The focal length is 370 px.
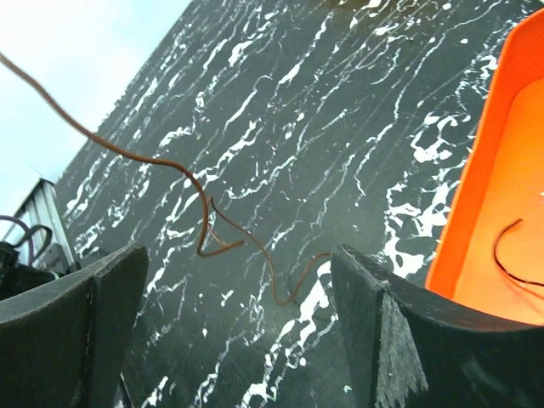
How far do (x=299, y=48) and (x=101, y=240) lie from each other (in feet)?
1.129

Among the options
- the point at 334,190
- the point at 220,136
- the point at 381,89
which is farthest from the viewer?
the point at 220,136

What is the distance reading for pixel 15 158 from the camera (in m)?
0.651

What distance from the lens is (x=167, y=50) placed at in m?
0.630

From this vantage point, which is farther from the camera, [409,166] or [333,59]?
[333,59]

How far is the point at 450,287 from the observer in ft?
0.681

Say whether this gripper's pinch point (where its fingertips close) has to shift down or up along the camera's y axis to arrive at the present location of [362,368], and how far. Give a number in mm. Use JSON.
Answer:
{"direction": "down", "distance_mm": 28}

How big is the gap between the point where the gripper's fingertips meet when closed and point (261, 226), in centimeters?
17.9

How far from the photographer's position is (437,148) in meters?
0.267

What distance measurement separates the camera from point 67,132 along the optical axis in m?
0.682

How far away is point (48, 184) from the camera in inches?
27.06

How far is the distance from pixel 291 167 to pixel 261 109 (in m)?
0.100

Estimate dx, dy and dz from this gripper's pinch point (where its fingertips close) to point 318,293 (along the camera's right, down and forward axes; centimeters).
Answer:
(4.8, 4.6, 11.9)

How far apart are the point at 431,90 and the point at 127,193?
0.384m

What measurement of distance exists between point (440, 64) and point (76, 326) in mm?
312

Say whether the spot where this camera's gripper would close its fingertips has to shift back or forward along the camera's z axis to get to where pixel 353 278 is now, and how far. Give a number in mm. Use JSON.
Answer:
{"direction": "back", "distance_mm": 32}

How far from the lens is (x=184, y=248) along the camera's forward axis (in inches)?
14.70

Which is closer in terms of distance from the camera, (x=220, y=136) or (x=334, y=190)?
(x=334, y=190)

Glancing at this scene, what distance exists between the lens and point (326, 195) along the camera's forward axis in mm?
303

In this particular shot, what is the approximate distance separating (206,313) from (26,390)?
0.850ft

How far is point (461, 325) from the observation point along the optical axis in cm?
6.5

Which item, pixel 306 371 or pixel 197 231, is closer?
pixel 306 371

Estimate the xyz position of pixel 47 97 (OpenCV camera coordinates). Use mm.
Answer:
(-399, -189, 632)

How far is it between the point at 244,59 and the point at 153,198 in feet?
0.693

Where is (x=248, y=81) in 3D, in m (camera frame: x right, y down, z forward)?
(-0.029, -0.148, 0.444)

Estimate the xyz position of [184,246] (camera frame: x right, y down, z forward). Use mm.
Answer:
(-91, 43, 375)

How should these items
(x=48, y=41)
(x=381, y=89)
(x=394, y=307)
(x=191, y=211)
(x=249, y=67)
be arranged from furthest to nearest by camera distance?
(x=48, y=41), (x=249, y=67), (x=191, y=211), (x=381, y=89), (x=394, y=307)
